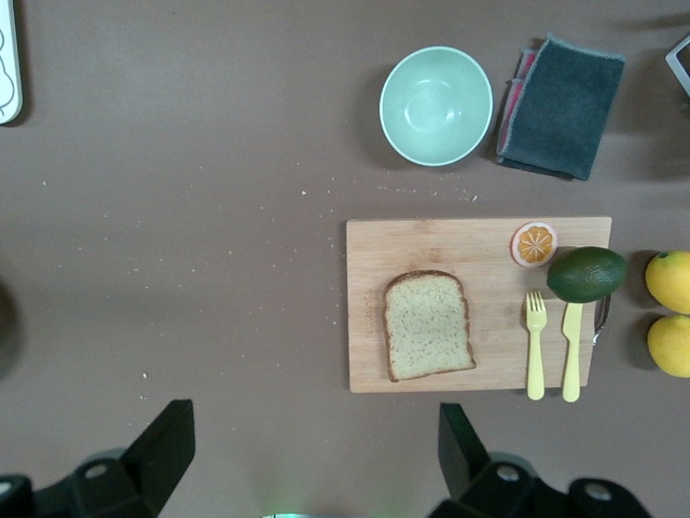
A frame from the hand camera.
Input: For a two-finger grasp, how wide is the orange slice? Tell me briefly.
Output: Just about 5.6 cm.
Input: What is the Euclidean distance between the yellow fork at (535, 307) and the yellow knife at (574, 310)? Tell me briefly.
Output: 5.5 cm
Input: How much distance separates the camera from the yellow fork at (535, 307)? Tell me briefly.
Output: 53.4 cm from the camera.
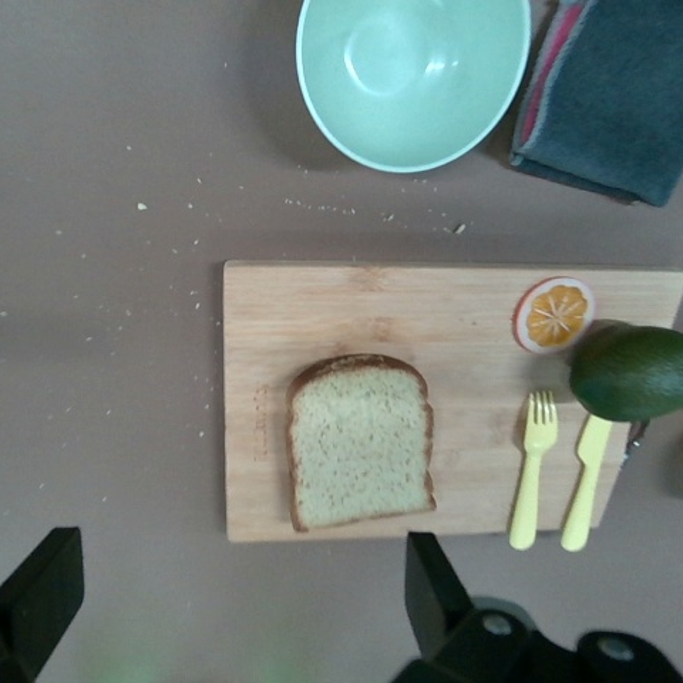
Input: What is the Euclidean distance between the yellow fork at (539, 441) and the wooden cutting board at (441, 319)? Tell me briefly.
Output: 13.5 cm
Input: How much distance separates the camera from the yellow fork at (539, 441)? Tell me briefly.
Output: 42.7 cm from the camera.
